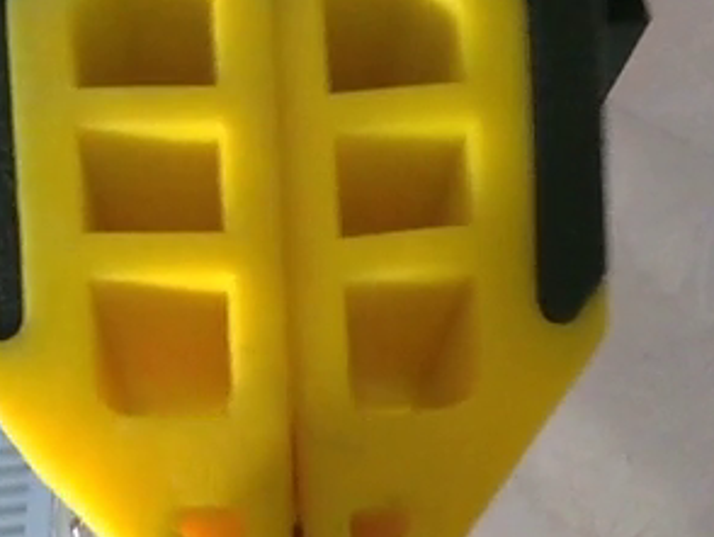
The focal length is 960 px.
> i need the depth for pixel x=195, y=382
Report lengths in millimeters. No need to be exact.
78mm.
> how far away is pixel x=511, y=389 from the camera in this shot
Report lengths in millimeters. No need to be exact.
73mm.
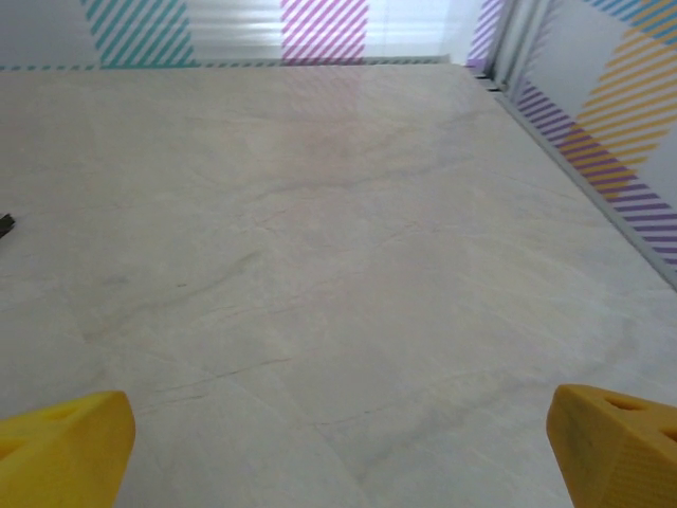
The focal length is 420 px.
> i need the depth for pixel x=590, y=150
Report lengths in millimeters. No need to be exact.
394mm.
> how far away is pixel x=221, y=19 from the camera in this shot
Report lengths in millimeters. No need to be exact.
395mm.
